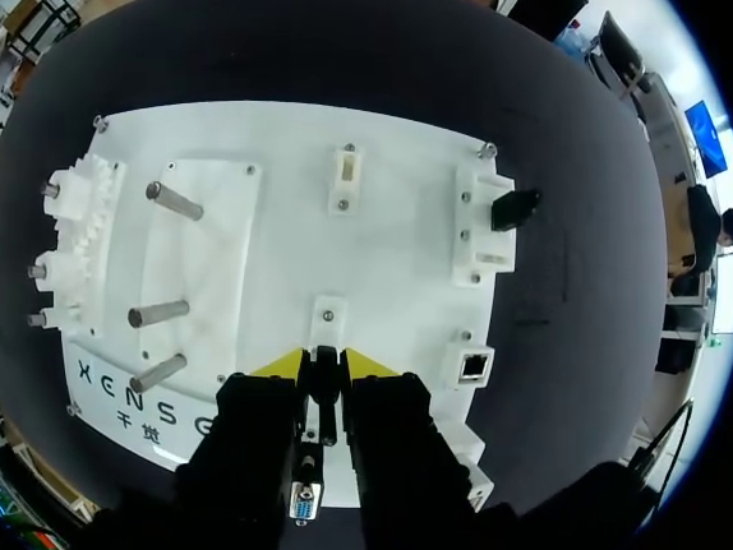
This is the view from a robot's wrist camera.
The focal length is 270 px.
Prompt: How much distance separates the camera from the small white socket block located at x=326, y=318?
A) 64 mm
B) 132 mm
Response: B)

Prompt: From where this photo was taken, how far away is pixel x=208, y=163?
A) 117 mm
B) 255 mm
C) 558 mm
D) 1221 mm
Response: A)

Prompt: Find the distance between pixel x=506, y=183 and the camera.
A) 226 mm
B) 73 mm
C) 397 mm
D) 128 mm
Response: D)

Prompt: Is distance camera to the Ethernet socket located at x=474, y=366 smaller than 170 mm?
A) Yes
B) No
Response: A)

